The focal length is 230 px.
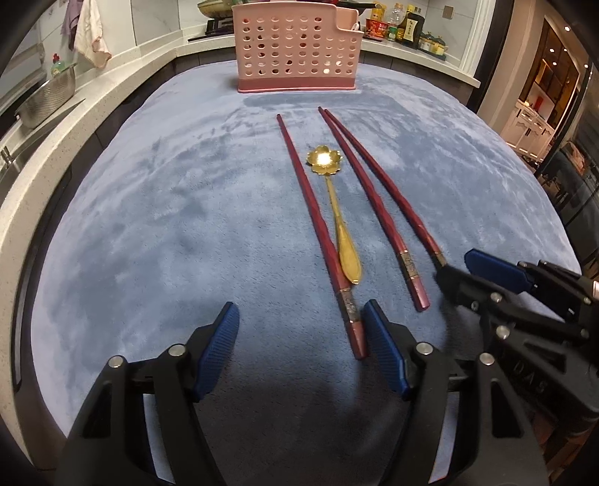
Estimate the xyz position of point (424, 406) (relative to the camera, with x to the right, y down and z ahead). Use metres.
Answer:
(0.036, 0.047, 0.046)

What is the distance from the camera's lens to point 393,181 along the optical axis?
18.0 centimetres

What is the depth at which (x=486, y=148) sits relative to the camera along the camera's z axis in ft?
0.788

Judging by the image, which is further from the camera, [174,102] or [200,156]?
[174,102]

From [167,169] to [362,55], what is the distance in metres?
0.847

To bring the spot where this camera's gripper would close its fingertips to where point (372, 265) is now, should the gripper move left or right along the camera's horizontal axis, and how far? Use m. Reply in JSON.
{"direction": "right", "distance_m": 0.045}

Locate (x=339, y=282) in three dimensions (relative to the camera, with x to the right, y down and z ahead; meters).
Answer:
(0.023, 0.023, 0.127)

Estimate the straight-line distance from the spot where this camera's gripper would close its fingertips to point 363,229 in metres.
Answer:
0.065

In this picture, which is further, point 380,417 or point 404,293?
point 404,293

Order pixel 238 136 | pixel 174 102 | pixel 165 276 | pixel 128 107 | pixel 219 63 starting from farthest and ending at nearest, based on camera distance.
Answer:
pixel 219 63 > pixel 128 107 > pixel 174 102 > pixel 238 136 > pixel 165 276

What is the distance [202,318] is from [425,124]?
0.329 metres

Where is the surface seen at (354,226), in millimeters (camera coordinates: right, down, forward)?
(37, -11, 153)

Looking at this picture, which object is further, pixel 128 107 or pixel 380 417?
pixel 128 107

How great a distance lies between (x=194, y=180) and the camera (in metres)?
0.164

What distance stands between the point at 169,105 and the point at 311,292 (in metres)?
0.344

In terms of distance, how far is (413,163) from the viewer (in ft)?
0.646

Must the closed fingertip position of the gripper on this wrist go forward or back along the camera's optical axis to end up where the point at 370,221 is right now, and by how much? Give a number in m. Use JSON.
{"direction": "forward", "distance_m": 0.025}

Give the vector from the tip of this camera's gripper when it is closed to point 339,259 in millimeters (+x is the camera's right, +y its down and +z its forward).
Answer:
(24, -24, 6)

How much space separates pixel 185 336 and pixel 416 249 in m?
0.155

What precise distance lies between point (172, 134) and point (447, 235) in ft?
0.942

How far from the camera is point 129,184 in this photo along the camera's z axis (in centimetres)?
16.1

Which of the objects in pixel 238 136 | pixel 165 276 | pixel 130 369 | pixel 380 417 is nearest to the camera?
pixel 130 369

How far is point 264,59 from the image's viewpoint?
0.242 meters

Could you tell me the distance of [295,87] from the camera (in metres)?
0.287

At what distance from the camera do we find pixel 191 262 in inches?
5.12

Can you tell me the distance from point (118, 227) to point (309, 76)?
0.311m

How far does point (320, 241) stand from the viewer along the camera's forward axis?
0.470 feet
